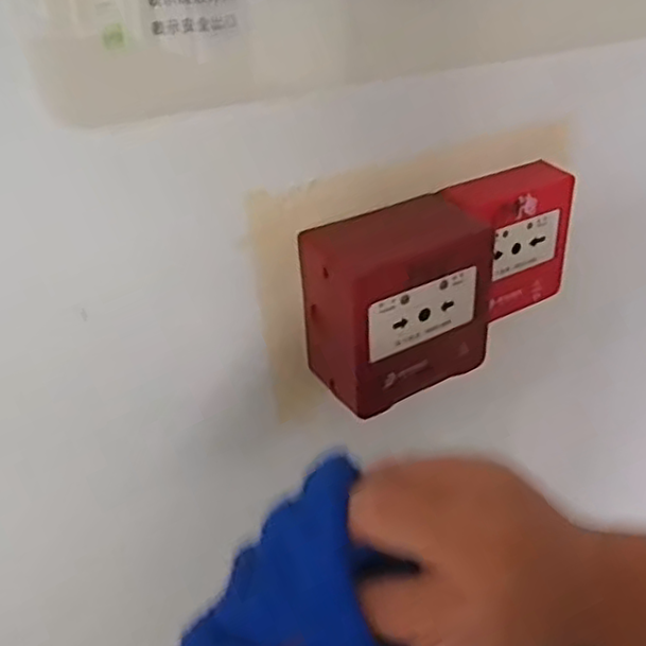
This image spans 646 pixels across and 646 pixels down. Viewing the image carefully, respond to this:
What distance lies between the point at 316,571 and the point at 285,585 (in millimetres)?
16

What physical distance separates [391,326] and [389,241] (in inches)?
1.70

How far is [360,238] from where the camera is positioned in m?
0.358

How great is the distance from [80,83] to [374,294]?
0.500 ft

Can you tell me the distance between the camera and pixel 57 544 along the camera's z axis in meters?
0.414

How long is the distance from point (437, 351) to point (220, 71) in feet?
0.579

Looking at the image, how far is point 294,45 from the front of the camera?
31.0 cm

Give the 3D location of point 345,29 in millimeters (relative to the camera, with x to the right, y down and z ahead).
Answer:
(12, -136, 320)

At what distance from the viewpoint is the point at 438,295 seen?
0.364 m

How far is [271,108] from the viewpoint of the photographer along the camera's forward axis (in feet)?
1.056

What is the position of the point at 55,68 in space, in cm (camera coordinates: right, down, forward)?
(-9.7, -9.5, 27.2)

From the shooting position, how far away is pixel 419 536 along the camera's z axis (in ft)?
0.814

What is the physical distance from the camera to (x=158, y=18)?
0.915 ft

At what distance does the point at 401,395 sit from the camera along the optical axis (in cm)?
37.4

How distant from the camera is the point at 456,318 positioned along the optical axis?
1.230ft

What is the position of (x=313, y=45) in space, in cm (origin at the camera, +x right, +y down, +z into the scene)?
(-0.2, -12.6, 31.5)

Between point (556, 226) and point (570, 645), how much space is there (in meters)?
0.247
